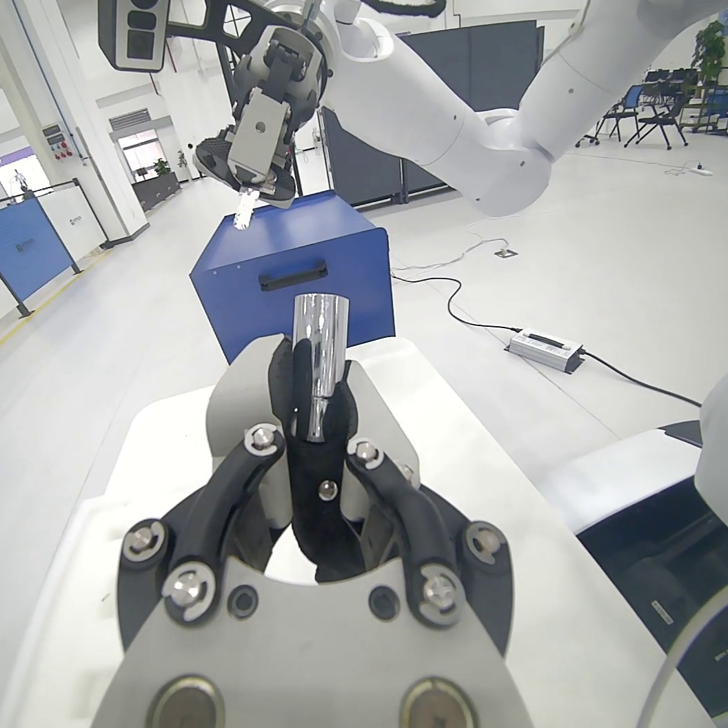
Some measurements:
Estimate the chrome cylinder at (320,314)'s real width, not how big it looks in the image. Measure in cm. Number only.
1.7
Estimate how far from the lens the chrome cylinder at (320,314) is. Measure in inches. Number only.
4.5
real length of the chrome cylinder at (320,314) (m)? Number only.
0.050
